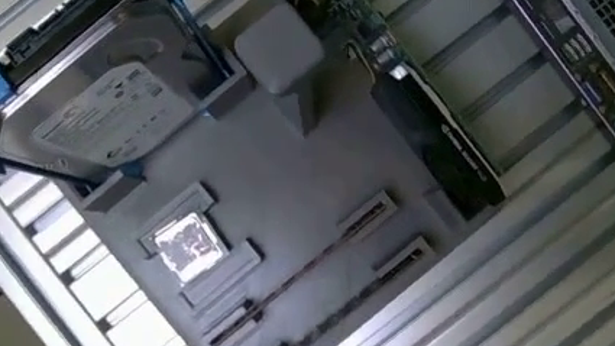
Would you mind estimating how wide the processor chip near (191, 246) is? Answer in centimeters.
~4cm
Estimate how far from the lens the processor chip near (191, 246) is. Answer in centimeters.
~35cm
